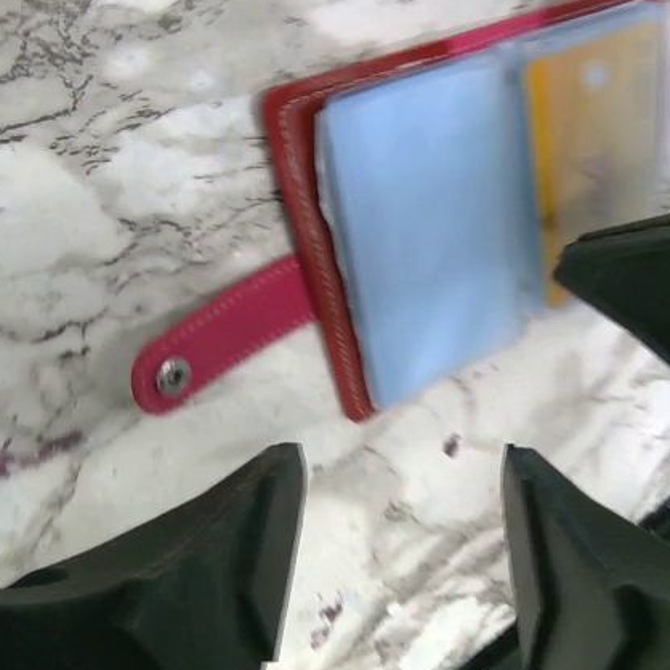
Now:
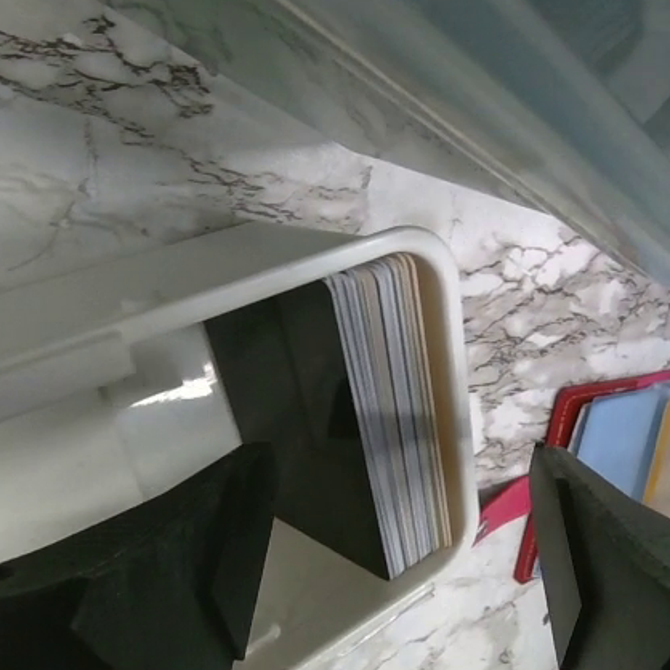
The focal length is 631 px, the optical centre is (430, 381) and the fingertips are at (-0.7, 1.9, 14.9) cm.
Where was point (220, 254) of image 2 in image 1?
out of view
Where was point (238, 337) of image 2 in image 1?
out of view
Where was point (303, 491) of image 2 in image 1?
out of view
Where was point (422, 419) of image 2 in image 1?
out of view
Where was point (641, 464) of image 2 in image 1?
[511, 189]
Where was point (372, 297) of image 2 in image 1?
out of view
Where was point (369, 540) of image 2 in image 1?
out of view
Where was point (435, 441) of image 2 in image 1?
out of view
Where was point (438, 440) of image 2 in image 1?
out of view
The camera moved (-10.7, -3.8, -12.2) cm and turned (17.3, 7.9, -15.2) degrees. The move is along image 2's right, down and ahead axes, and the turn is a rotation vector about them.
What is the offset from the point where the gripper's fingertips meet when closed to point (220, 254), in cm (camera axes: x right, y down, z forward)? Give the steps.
In image 1: out of view, so can't triangulate
Estimated depth ≈ 13.5 cm
Right of the camera = (x - centre x) × depth / focal length = (220 - 430) × 13.5 / 631 = -4.5 cm
Down from the camera = (y - centre y) × depth / focal length = (254 - 381) × 13.5 / 631 = -2.7 cm
From the fingertips = (right, down, depth) - fingertips = (-4.5, -2.7, 13.5) - (-0.7, 1.9, 14.9) = (-3.8, -4.6, -1.4) cm
If I closed now, would that point be between the fingertips? no
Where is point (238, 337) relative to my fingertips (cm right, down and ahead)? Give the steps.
In image 1: out of view, so can't triangulate
Estimated depth ≈ 15.7 cm
Right of the camera = (x - centre x) × depth / focal length = (238 - 430) × 15.7 / 631 = -4.8 cm
Down from the camera = (y - centre y) × depth / focal length = (337 - 381) × 15.7 / 631 = -1.1 cm
From the fingertips = (right, down, depth) - fingertips = (-4.8, -1.1, 15.7) - (-0.7, 1.9, 14.9) = (-4.1, -3.0, 0.8) cm
If I closed now, would that point be between the fingertips? no
